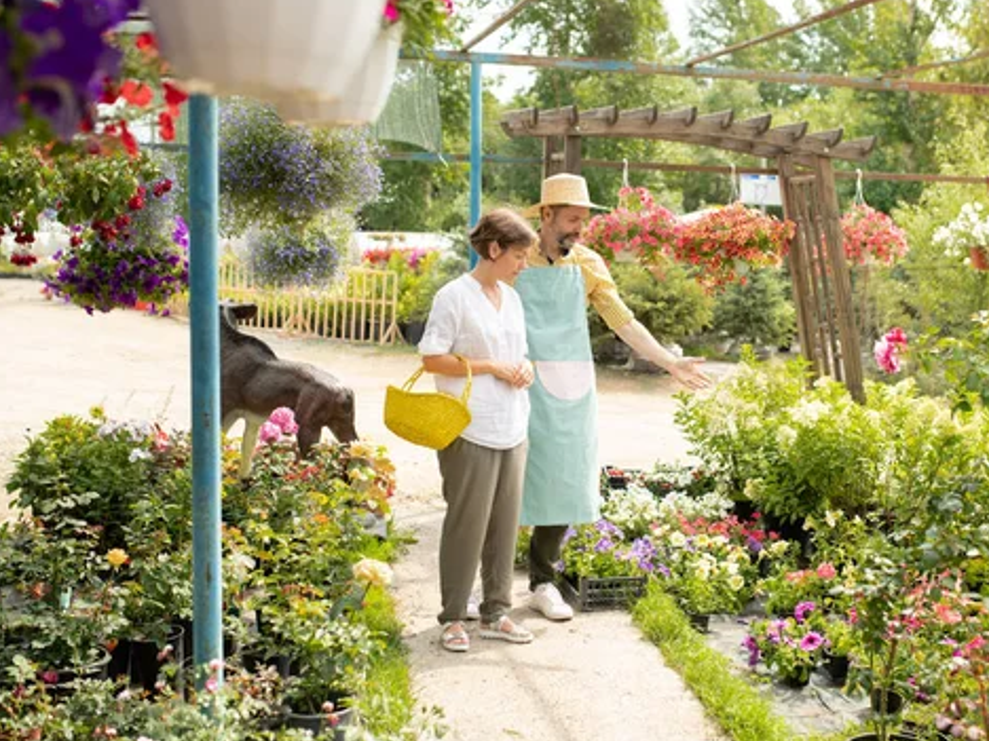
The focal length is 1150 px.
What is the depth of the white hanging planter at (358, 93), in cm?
114.6
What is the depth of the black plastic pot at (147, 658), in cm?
292.0
